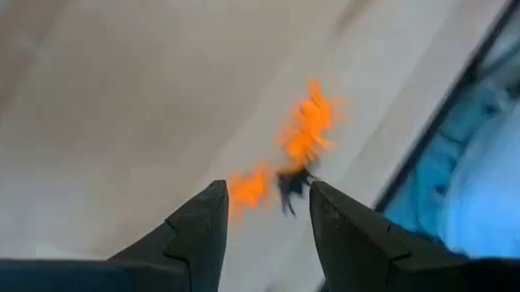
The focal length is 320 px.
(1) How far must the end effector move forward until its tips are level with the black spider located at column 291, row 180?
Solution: approximately 5.9 centimetres
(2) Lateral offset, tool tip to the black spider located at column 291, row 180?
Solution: 1.5 centimetres right
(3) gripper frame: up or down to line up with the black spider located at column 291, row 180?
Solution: down
